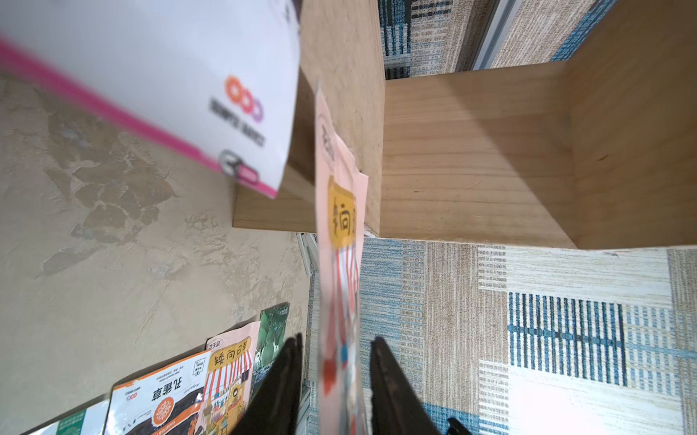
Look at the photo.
the point at [502, 187] distance to camera = 0.275 m.
dist the point at [380, 394] to the point at [502, 187] = 0.274 m.
straight-line distance the point at [515, 356] to the point at [284, 260] = 0.583 m.
the point at [284, 260] depth value = 0.518 m.
the point at [380, 394] z distance from camera = 0.078 m.
the point at [410, 340] observed depth = 0.643 m.
